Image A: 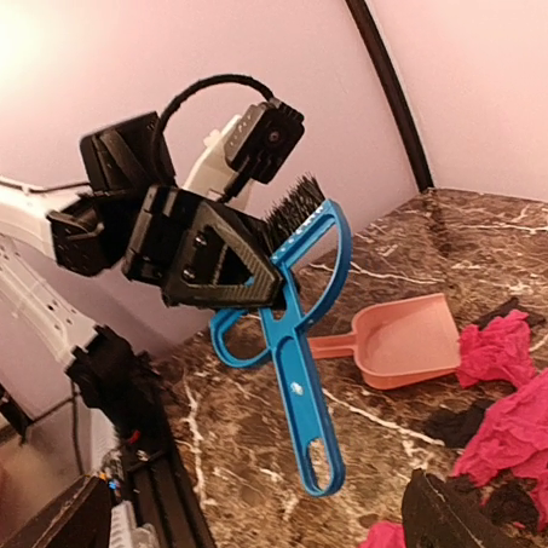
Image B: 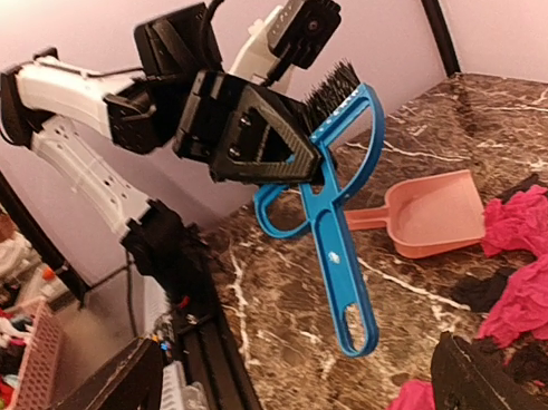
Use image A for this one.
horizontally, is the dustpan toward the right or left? Right.
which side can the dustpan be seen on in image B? Right.
